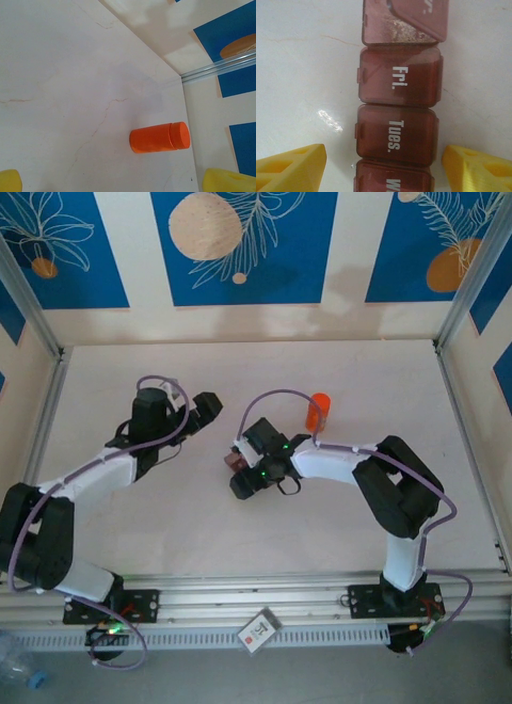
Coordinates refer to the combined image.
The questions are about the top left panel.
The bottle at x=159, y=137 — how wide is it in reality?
around 4.9 centimetres

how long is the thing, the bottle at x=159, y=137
around 11.6 centimetres

